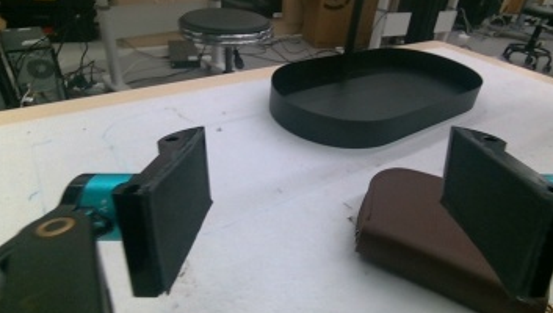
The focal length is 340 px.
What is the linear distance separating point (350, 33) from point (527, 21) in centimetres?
412.6

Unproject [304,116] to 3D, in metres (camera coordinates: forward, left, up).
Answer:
(0.311, -0.026, 0.037)

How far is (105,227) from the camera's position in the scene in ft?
0.25

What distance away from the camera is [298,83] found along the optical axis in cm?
41.7

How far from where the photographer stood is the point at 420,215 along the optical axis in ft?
0.68

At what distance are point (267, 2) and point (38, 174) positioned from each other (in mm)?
2699

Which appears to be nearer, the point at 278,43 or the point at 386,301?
the point at 386,301

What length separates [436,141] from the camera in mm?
336

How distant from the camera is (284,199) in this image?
0.25m

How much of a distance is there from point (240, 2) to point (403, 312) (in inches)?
106.62

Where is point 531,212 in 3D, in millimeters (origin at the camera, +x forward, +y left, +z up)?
(68, -54, -12)

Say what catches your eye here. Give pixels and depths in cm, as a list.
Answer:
- brown pouch (425, 246): 18.6 cm

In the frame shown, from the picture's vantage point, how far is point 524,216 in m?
0.07

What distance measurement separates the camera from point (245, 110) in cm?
36.6

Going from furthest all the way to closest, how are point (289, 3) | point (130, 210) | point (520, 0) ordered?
point (520, 0) > point (289, 3) > point (130, 210)

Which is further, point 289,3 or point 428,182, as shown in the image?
point 289,3

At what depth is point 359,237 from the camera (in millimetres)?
200

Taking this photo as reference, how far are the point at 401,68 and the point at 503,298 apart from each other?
1.307 ft
